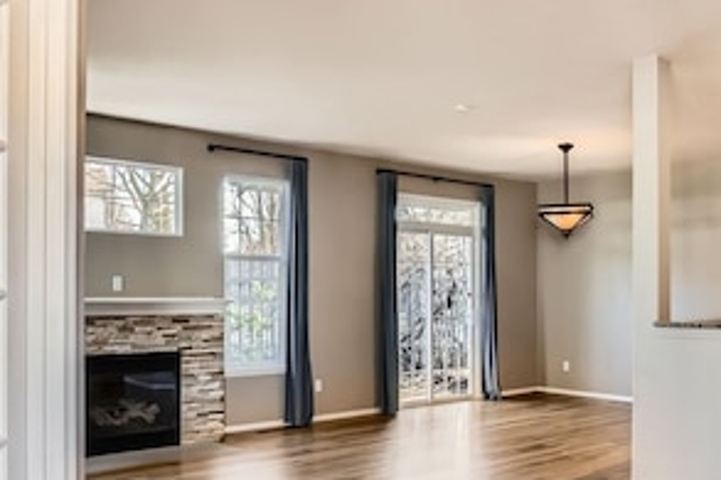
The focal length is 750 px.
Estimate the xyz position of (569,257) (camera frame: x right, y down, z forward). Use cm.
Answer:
(259, 24, 952)

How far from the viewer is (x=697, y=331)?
14.6 feet

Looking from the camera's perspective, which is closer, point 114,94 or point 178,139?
point 114,94

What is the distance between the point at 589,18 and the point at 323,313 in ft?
14.1

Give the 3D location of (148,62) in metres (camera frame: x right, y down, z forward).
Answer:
(-1.31, -1.08, 4.69)

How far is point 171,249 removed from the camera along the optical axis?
650cm

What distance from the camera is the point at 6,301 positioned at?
5.52 feet

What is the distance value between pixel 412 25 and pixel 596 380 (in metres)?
6.29

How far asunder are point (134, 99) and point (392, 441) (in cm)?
349

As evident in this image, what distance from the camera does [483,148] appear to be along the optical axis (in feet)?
24.9

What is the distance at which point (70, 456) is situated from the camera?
1784 millimetres

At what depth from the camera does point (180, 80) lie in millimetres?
5086

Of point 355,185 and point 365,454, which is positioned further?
point 355,185

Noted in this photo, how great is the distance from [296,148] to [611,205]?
4.02 meters

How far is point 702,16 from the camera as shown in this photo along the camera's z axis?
3926 millimetres

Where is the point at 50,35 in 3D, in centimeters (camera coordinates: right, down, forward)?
(-75, -49, 181)

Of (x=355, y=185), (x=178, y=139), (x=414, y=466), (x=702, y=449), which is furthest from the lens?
(x=355, y=185)

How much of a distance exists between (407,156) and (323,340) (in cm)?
212

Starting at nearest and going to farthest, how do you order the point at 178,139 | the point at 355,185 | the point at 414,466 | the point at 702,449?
the point at 702,449 < the point at 414,466 < the point at 178,139 < the point at 355,185

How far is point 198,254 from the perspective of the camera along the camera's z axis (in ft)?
21.8

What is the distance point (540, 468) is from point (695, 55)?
9.67ft

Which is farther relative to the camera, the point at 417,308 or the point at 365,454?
the point at 417,308

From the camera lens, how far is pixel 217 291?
22.2ft
